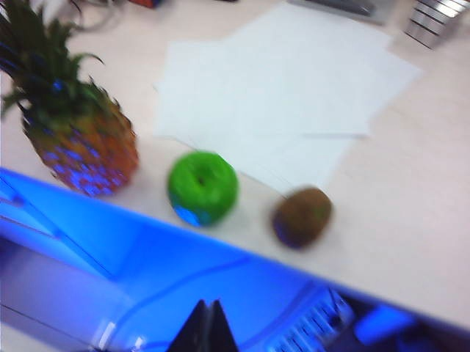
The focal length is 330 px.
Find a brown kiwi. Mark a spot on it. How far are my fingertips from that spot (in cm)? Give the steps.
Where the fingertips would meet: at (208, 304), depth ≈ 9.6 cm
Brown kiwi: at (301, 216), depth ≈ 34.5 cm
Ahead = object depth − fingertip depth = 34.5 − 9.6 = 24.9 cm
Right of the fingertips ≈ 7.3 cm
Down from the fingertips ≈ 0.6 cm
Distance = √(ahead² + right² + down²) = √(24.9² + 7.3² + 0.6²) = 26.0 cm
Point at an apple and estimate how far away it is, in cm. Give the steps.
Position in the image: (203, 182)
Opposite edges: (176, 162), (226, 212)
Size in the image = √((226 − 176)² + (212 − 162)²) = 71 px
True size ≈ 7.7 cm
Depth = focal length × true size ÷ size in the image = 330 × 7.7 ÷ 71 = 35.8 cm
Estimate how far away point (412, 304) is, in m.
0.333
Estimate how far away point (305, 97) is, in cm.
49.5
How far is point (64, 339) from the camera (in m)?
1.031
